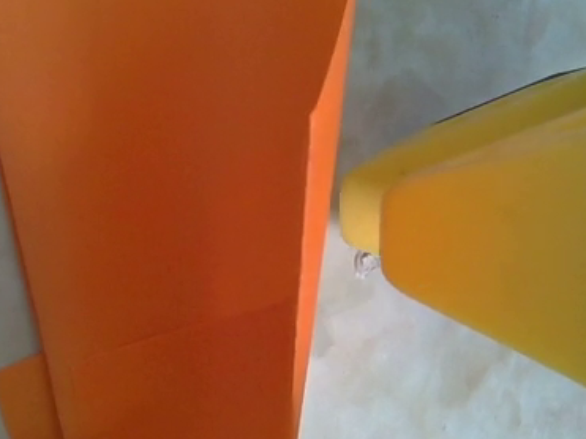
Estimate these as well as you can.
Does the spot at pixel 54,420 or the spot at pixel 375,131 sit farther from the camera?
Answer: The spot at pixel 375,131.
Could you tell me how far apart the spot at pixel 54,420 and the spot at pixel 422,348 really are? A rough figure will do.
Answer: 4 inches.
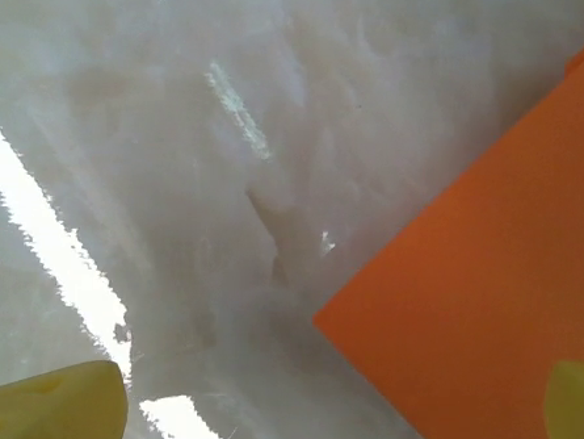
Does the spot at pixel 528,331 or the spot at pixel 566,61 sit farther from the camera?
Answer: The spot at pixel 566,61.
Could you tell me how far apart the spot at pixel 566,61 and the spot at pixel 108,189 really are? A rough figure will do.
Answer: 5 inches.
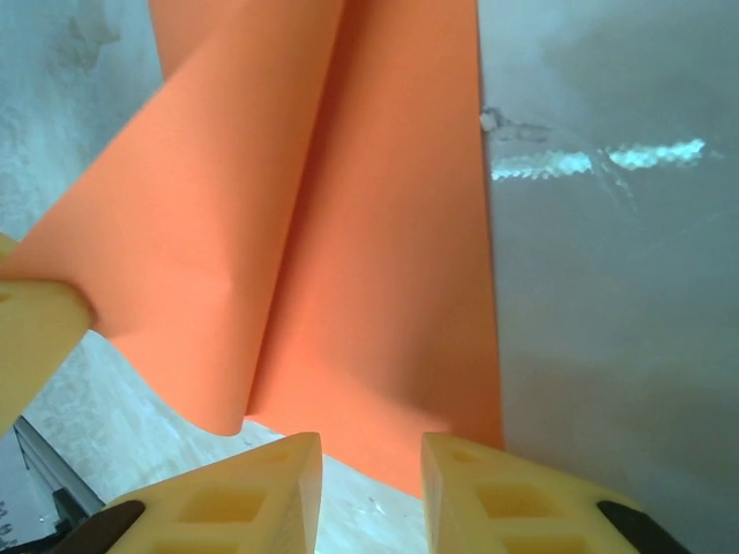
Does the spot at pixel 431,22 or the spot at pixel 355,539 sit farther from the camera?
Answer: The spot at pixel 355,539.
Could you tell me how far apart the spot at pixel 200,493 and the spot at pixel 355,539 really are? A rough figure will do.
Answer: 3 inches.
